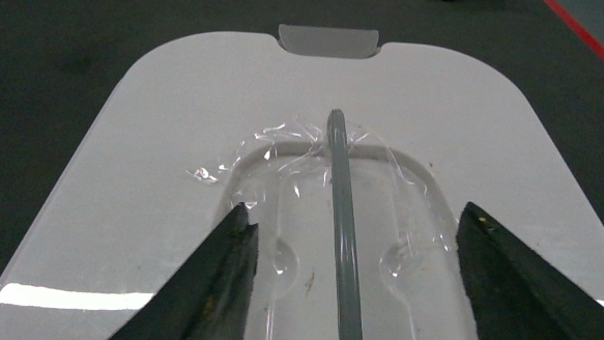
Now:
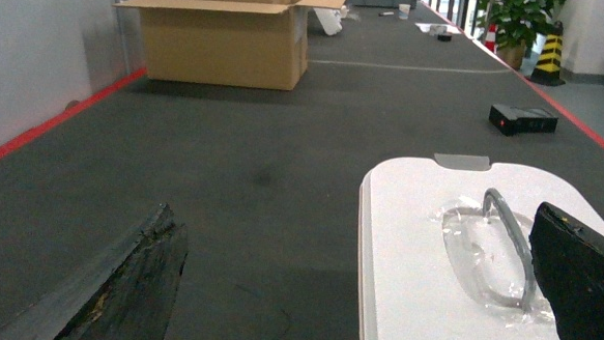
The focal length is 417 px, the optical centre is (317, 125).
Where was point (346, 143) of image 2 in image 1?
[225, 10]
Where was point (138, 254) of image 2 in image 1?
on the gripper
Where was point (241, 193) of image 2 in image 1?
[37, 86]
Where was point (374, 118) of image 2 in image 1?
out of view
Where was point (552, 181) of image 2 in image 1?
[482, 79]
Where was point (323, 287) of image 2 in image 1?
hidden
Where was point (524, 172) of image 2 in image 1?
[437, 60]
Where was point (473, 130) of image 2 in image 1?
out of view
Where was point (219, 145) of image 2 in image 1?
[31, 13]
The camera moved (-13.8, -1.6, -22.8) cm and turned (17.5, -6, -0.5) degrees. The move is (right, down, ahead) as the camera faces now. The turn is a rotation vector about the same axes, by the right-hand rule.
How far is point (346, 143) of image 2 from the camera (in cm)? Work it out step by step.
Match in image 1: (225, 10)
Lens distortion: small
Corrected for the turn = (225, 10) rotated by (-17.5, 6, 0.5) degrees = (273, 141)
Shift in x = 273 - 346 = -73 px
Pixels from centre = 273 - 317 = -44 px
Depth = (focal length · move right - pixels from centre · move ahead) / shift = (417 · (-13.8) - (-44) · (-22.8)) / (-73) = (-5754.6 - 1003.2) / (-73) = -6757.8 / (-73) = 92.6 cm
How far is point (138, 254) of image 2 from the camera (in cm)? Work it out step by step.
Match in image 1: it moves with the camera, so can't triangulate
Estimated depth ≈ 7.9 cm
